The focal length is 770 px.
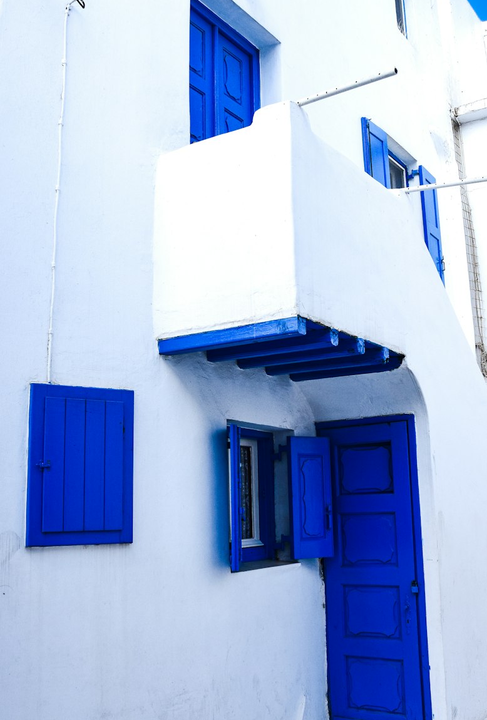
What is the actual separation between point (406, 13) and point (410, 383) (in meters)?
6.48

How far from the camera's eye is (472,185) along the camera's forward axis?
1105 cm

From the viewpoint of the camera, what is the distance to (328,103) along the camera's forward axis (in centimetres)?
736

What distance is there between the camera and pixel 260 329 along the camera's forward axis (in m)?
4.49

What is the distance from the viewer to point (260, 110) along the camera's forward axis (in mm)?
4736

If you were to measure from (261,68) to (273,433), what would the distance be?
3234 mm

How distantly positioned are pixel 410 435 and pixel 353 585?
128 cm

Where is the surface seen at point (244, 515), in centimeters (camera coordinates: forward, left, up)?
(581, -1, -118)

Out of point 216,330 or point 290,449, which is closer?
point 216,330

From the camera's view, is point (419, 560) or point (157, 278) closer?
point (157, 278)

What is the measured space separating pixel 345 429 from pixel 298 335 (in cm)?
210

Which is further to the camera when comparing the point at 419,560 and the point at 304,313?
the point at 419,560

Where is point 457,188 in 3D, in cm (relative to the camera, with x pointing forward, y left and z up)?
(1049, -292, 234)

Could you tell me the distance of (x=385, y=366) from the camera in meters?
5.70

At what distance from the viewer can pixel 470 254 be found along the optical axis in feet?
34.8

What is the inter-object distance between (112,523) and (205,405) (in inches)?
45.6

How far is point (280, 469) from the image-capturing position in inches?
239

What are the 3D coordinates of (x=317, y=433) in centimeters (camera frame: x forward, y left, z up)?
(650, -62, -62)

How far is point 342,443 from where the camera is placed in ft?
21.0

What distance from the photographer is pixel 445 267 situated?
1038 cm

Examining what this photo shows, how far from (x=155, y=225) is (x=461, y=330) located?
10.8 feet
